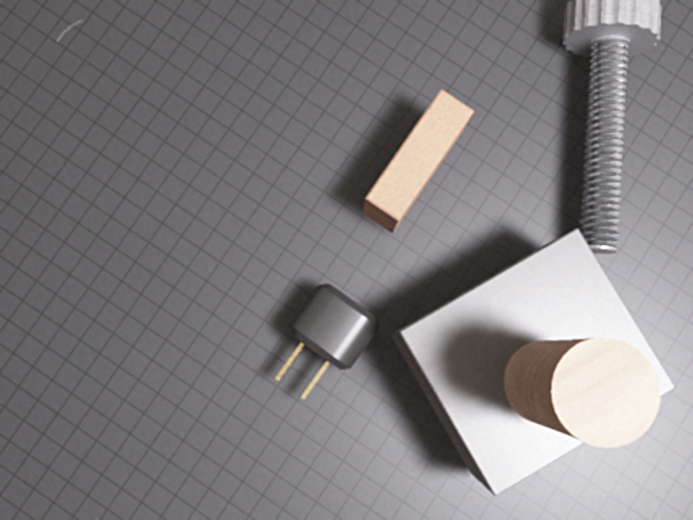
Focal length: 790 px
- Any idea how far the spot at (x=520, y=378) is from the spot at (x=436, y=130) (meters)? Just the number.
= 0.104
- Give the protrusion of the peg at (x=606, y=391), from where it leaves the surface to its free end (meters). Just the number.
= 0.064
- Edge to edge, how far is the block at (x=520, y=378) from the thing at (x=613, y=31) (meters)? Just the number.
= 0.007
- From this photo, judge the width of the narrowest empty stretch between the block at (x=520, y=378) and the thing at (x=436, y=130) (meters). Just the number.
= 0.037
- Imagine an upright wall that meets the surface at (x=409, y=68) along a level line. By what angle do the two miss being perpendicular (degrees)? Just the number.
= 0
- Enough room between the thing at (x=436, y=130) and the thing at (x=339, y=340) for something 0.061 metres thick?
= No
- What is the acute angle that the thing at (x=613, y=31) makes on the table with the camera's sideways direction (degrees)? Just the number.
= 85
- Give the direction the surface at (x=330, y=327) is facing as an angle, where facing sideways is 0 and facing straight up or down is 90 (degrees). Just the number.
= 90
